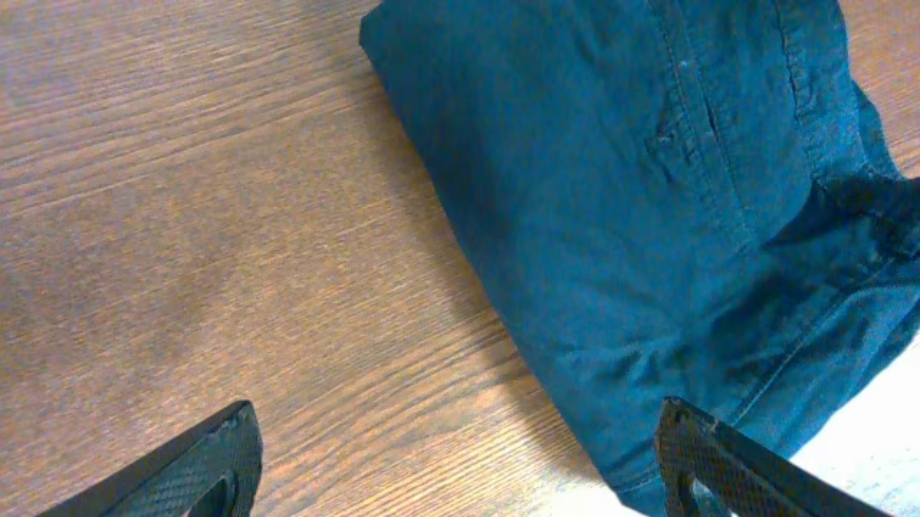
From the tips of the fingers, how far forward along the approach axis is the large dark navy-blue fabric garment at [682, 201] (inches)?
5.9 inches

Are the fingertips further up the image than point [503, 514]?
Yes

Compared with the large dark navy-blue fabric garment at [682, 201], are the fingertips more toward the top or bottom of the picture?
Bottom

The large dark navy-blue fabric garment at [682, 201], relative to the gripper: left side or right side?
Right

